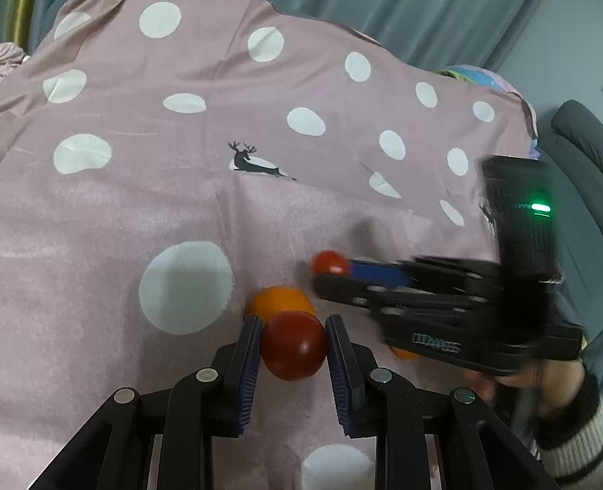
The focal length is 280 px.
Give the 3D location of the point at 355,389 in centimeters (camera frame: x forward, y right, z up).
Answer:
(7.3, 1.6, -4.2)

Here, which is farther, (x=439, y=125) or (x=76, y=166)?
(x=439, y=125)

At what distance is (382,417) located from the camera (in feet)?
0.212

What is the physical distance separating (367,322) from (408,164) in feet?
1.337

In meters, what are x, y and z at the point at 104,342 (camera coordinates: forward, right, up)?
(0.136, -0.123, -0.061)

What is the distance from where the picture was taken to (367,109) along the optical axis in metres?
0.514

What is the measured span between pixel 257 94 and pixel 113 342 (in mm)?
433

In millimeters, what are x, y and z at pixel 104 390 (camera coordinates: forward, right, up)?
(117, -114, -85)

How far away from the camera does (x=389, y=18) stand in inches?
30.60

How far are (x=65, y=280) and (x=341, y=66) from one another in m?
0.557

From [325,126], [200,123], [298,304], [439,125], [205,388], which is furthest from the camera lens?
[439,125]

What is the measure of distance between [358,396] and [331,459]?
0.127 m

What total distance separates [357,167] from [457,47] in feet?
3.772

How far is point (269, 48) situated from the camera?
40.1 cm

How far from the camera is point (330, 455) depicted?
0.494 feet

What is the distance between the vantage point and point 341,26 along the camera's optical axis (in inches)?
17.60

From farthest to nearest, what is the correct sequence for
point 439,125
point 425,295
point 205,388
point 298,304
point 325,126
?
point 439,125
point 325,126
point 298,304
point 425,295
point 205,388

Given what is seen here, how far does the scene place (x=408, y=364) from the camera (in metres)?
0.229

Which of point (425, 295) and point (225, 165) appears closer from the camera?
point (425, 295)

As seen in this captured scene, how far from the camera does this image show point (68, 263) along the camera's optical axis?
0.152 meters

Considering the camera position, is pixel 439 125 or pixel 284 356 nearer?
pixel 284 356

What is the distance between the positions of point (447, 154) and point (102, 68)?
72.2 cm

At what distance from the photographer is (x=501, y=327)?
3.97 inches
